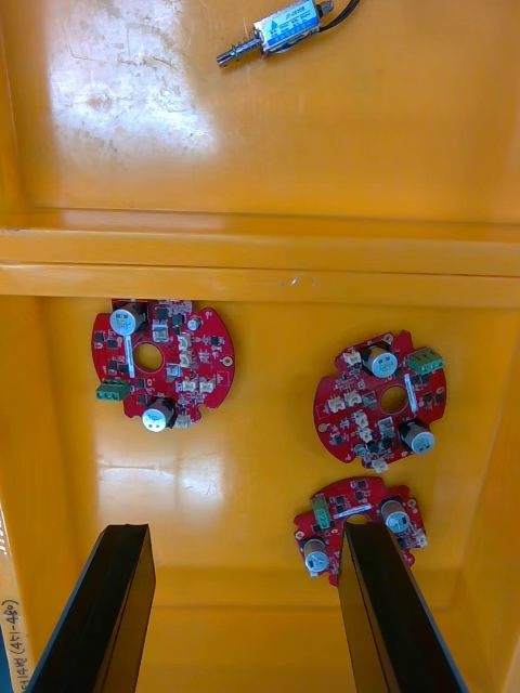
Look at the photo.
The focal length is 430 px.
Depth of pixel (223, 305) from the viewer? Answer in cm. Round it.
The depth is 26 cm.
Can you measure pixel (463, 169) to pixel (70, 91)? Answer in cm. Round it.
Roughly 22 cm.
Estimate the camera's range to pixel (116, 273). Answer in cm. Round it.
About 19 cm from the camera.
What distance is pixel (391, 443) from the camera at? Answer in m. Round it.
Somewhere near 0.28 m.
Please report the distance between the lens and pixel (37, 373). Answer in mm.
It's about 258 mm away.
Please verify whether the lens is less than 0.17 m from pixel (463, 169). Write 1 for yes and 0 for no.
0
